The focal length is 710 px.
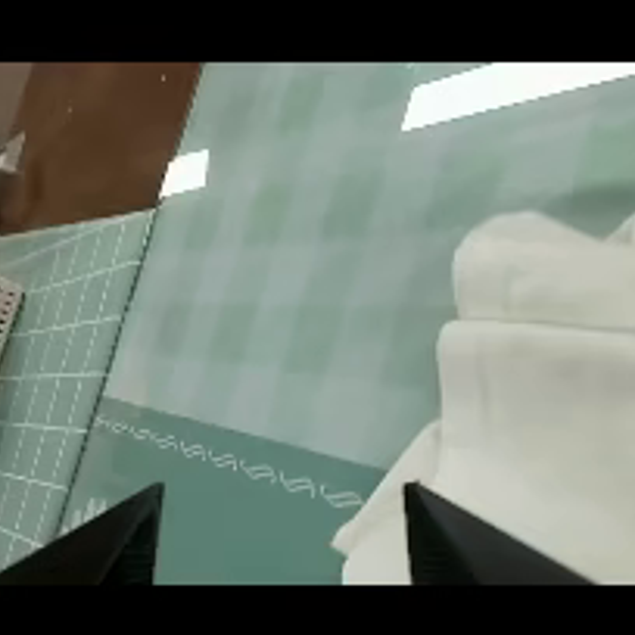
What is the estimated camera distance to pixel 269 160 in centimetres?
49.5

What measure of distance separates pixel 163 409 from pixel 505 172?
11.28 inches

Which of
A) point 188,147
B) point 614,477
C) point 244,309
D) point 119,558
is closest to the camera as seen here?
point 119,558

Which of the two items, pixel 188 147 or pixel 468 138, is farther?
pixel 188 147

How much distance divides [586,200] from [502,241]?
3.7 centimetres

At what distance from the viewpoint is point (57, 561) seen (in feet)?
0.442

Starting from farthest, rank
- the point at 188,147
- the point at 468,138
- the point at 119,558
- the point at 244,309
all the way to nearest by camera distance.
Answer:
the point at 188,147
the point at 244,309
the point at 468,138
the point at 119,558

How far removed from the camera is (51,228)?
2.671 ft

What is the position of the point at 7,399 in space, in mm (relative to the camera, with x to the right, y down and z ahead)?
(-338, 90, 759)

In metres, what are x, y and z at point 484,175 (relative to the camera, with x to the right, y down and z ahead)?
(0.077, -0.066, 0.342)

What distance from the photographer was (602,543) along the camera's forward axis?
24.6 cm

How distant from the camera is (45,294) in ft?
2.512

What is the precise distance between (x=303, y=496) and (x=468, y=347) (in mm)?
120

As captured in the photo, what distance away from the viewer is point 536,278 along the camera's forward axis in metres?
0.297

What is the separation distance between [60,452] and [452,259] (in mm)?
424

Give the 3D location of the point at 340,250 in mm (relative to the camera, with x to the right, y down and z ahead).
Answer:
(13, -37, 405)

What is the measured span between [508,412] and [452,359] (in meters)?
0.037

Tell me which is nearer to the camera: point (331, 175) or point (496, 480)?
point (496, 480)

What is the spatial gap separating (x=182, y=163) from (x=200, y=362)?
20.3 cm

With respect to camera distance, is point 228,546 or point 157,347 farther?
point 157,347

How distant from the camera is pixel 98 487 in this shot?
0.538 metres

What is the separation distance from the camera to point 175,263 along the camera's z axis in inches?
21.78

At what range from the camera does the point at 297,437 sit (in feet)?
1.255
